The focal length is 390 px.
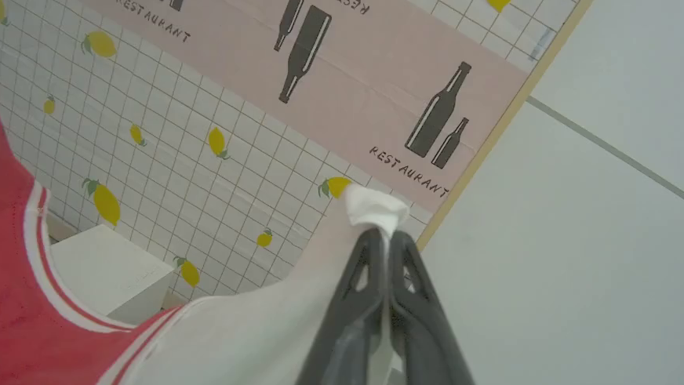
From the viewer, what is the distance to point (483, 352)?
101.9 centimetres

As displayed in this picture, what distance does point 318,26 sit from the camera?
715mm

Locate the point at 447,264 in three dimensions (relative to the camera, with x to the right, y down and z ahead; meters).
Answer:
(0.275, 0.188, 0.977)

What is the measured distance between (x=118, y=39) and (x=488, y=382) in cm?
124.5

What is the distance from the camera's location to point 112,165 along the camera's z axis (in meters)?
0.933

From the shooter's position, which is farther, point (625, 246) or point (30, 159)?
point (30, 159)

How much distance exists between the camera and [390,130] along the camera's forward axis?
0.731 metres

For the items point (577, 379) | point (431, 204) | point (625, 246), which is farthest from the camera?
point (577, 379)

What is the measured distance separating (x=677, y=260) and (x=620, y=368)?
33.0 centimetres

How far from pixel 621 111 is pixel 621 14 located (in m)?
0.194

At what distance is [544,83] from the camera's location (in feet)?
2.612

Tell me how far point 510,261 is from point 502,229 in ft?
0.292

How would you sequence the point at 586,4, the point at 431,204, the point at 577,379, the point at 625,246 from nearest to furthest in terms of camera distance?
the point at 586,4 → the point at 431,204 → the point at 625,246 → the point at 577,379

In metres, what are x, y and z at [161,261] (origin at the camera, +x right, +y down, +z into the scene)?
(-0.443, 0.172, 0.979)

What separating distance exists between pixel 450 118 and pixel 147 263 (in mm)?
783

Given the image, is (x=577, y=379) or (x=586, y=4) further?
(x=577, y=379)

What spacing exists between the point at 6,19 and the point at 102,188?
42.4cm

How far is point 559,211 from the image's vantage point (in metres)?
0.862

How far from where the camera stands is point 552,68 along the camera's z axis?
0.782 meters

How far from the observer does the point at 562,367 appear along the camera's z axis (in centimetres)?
97.1

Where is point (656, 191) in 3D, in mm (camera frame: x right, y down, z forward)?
(698, -3, 792)

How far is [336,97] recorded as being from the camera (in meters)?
0.743
